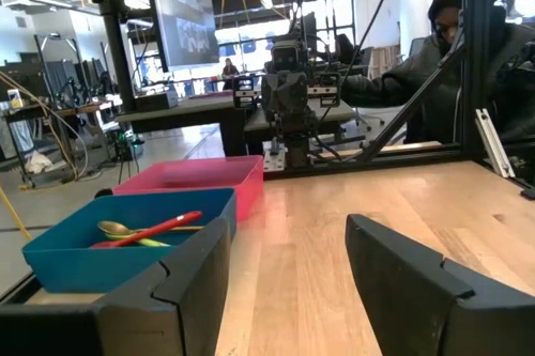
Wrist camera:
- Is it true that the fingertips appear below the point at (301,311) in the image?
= No.
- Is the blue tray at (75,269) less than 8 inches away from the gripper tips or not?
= No.
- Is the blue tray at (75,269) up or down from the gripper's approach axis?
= Down.
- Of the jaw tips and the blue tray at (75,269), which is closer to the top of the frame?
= The jaw tips.
